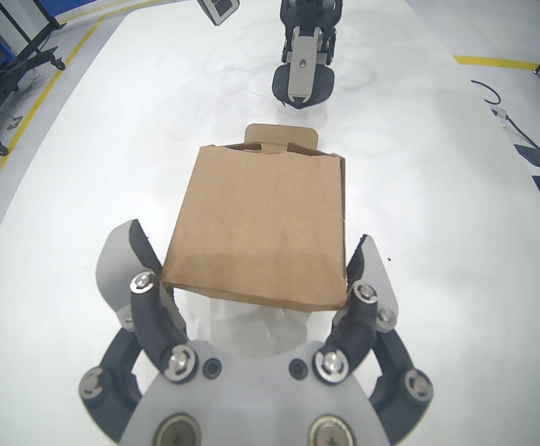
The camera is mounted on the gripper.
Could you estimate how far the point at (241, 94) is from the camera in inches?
Approximately 10.1 inches.

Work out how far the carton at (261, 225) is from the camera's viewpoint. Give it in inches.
Approximately 3.6 inches.

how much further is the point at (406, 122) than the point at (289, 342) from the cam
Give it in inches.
Approximately 3.1 inches.

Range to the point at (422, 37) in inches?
Approximately 11.7 inches.

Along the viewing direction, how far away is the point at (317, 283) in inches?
Approximately 3.2 inches.

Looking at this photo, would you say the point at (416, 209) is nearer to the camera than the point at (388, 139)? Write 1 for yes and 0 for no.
1

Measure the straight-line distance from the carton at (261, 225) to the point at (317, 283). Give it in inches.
Approximately 1.3 inches.

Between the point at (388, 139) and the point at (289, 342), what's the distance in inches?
Approximately 8.9 inches.

